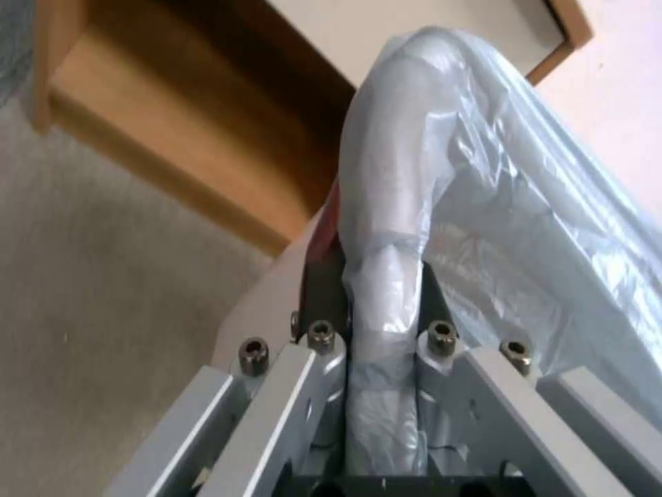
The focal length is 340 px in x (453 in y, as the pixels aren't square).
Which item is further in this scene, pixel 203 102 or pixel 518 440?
pixel 203 102

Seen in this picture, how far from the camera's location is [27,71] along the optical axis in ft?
1.344

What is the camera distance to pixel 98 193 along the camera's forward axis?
1.353 ft

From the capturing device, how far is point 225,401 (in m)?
0.081

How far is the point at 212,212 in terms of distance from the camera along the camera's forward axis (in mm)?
473

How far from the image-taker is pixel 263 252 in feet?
1.723

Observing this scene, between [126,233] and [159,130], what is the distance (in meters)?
0.105

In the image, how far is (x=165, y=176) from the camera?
1.417 ft

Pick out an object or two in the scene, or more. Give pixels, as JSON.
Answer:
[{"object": "film", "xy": [442, 208]}]

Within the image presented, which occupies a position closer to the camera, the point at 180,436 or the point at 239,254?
the point at 180,436

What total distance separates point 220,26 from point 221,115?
0.478 ft

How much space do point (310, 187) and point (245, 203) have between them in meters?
0.133

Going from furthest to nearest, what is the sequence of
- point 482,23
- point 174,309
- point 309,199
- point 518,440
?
1. point 309,199
2. point 174,309
3. point 482,23
4. point 518,440

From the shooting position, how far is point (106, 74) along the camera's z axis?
0.399m

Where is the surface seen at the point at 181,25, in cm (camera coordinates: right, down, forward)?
(-22.5, -25.4, 50.2)

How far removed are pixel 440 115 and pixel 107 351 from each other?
1.311 ft

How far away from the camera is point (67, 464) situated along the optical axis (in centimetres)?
32.0

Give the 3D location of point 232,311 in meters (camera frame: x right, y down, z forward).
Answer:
(-0.136, 0.064, 0.466)
